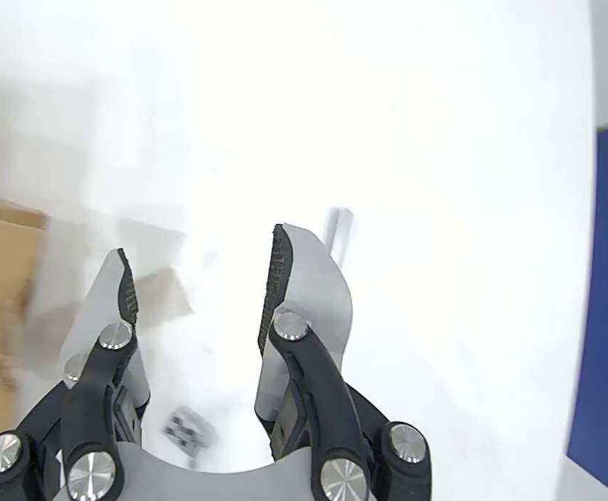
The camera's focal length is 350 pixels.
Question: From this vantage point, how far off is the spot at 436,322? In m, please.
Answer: 0.299 m.

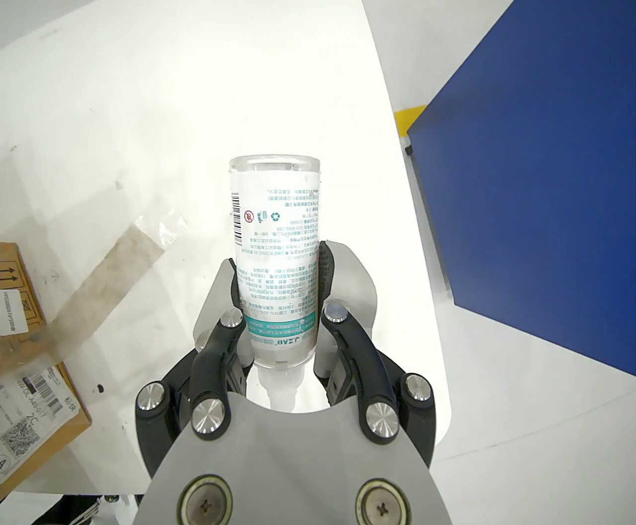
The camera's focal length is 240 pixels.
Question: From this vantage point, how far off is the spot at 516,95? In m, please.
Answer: 0.363 m.

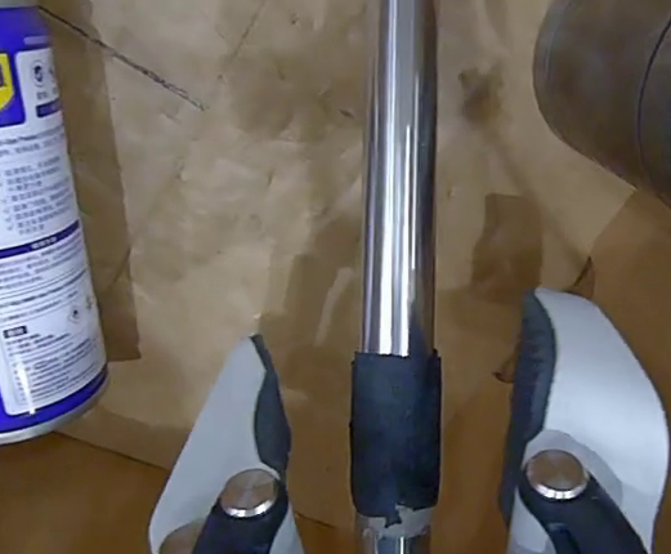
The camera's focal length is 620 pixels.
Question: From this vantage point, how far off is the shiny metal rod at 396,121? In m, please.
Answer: 0.106 m.

